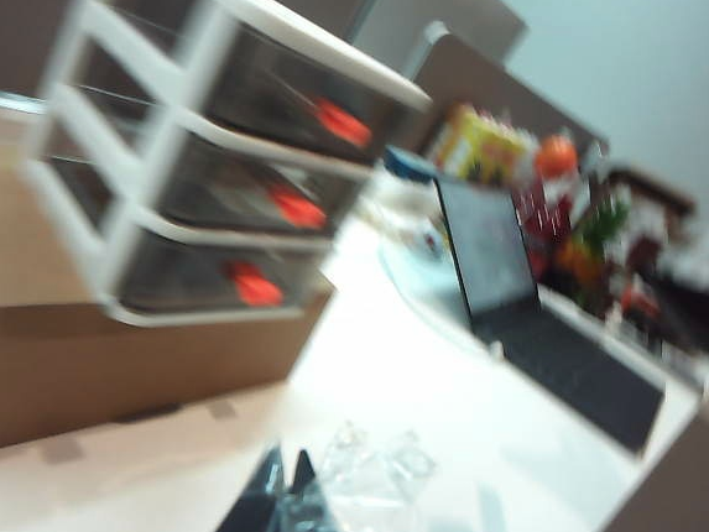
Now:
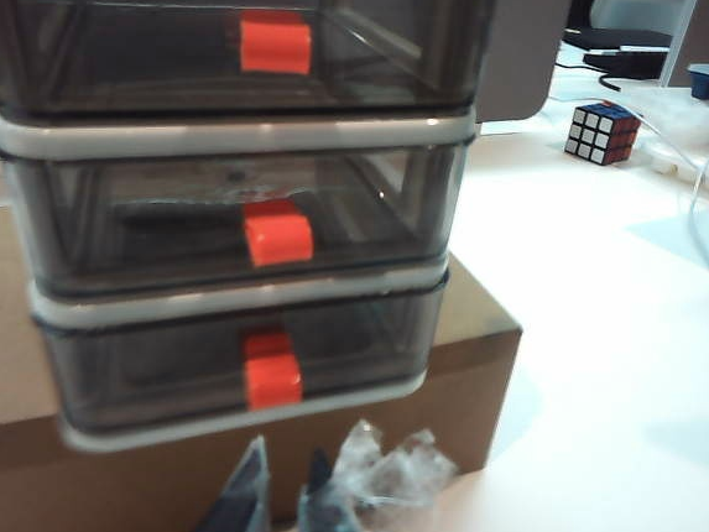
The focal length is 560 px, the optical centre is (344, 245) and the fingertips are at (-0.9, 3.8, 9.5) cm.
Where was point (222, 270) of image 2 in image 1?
[253, 223]
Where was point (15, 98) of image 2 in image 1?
[222, 113]
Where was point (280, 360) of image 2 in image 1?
[259, 281]
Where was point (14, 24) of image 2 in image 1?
[234, 71]
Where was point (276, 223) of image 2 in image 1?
[296, 202]
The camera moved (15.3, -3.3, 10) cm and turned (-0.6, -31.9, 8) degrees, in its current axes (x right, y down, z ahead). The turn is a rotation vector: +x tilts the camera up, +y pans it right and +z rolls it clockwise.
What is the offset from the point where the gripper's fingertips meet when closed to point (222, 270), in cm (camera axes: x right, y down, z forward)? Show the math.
Match in image 1: (253, 223)
Lens distortion: small
Corrected for the turn = (253, 223) rotated by (0.6, 31.9, -8) degrees = (574, 206)
Shift in x = 574 - 222 = 352 px
Pixels from centre = 574 - 344 = 230 px
Depth = (focal length * move right - pixels from centre * move ahead) / shift = (560 * 15.3 - 230 * 10) / 352 = (8568 - 2300) / 352 = 6268 / 352 = 17.8 cm
Right of the camera = (x - centre x) * depth / focal length = (222 - 344) * 17.8 / 560 = -3.9 cm
Down from the camera = (y - centre y) * depth / focal length = (270 - 245) * 17.8 / 560 = 0.8 cm
From the fingertips = (right, down, depth) - fingertips = (-3.9, 0.8, 17.8) - (-0.9, 3.8, 9.5) = (-3.0, -3.0, 8.3) cm
Would the fingertips close on that exact spot? no
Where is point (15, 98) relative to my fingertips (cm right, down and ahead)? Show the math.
Match in image 1: (222, 113)
Lens distortion: small
Corrected for the turn = (222, 113) rotated by (0.6, 31.9, -8) degrees = (524, 99)
Shift in x = 524 - 15 = 509 px
Pixels from centre = 524 - 344 = 180 px
Depth = (focal length * move right - pixels from centre * move ahead) / shift = (560 * 15.3 - 180 * 10) / 509 = (8568 - 1800) / 509 = 6768 / 509 = 13.3 cm
Right of the camera = (x - centre x) * depth / focal length = (15 - 344) * 13.3 / 560 = -7.8 cm
Down from the camera = (y - centre y) * depth / focal length = (98 - 245) * 13.3 / 560 = -3.5 cm
From the fingertips = (right, down, depth) - fingertips = (-7.8, -3.5, 13.3) - (-0.9, 3.8, 9.5) = (-6.9, -7.3, 3.8) cm
Would the fingertips close on that exact spot? no
